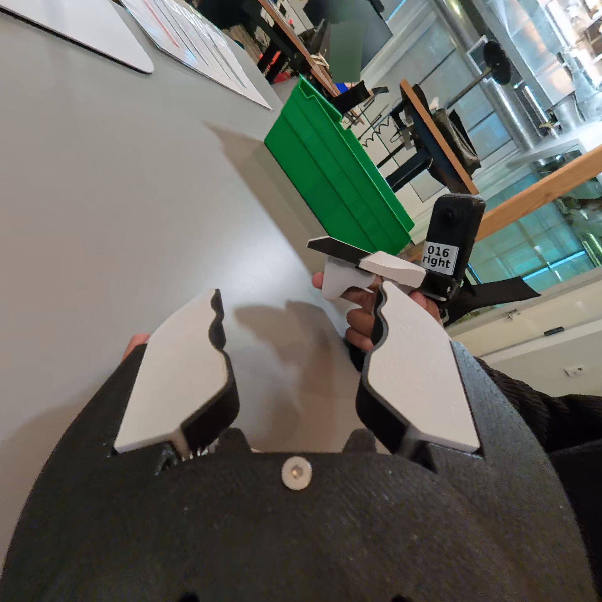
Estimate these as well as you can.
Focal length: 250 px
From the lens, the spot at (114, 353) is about 12 centimeters away.
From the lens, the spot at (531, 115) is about 430 centimeters away.
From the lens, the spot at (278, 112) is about 59 centimeters away.
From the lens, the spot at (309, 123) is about 37 centimeters away.
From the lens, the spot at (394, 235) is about 37 centimeters away.
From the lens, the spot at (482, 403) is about 7 centimeters away.
